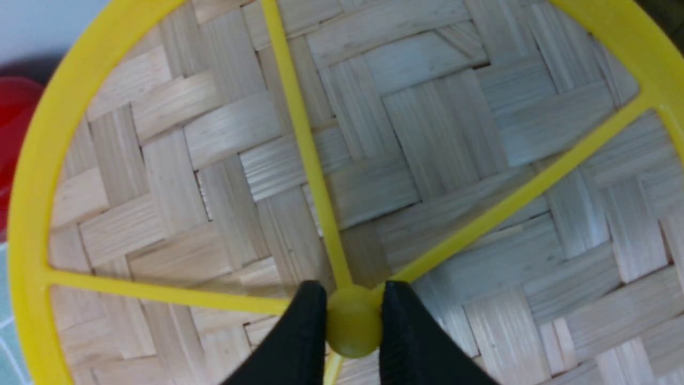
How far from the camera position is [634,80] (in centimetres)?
11.7

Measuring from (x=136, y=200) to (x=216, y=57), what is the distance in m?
0.044

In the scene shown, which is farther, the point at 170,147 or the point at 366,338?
the point at 170,147

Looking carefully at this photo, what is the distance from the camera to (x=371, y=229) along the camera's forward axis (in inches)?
4.69

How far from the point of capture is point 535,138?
0.380ft

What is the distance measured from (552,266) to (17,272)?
0.142m

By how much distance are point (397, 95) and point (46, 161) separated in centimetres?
9.8

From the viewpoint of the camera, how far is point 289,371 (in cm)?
7.7

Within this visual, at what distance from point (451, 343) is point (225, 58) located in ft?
0.293

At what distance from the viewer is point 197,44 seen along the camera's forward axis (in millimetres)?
128

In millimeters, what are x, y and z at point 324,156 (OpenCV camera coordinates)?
(-5, -11, 122)

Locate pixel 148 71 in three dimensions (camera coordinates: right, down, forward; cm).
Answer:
(-5.3, -3.4, 13.1)

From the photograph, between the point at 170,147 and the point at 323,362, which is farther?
the point at 170,147

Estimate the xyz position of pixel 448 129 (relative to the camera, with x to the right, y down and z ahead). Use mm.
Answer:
(26, -17, 120)

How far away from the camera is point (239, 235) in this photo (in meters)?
0.123

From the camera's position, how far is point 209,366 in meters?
0.126

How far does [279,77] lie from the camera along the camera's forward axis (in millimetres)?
124

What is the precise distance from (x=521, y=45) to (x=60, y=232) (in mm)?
132

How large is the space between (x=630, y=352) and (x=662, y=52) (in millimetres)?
71

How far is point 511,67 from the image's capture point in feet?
0.389
